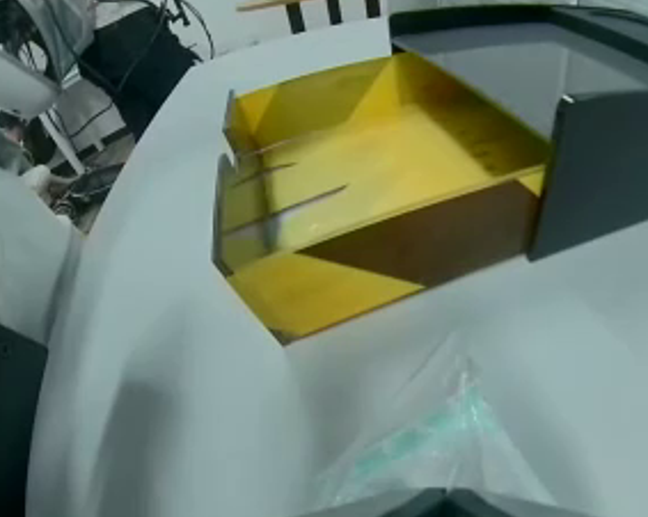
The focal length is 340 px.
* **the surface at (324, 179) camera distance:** 23.0 centimetres
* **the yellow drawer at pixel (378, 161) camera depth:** 22.8 centimetres
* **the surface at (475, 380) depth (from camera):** 11.5 centimetres
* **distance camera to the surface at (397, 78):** 26.2 centimetres
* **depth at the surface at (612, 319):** 11.0 centimetres
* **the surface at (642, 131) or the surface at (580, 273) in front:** the surface at (642, 131)
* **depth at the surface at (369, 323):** 14.9 centimetres
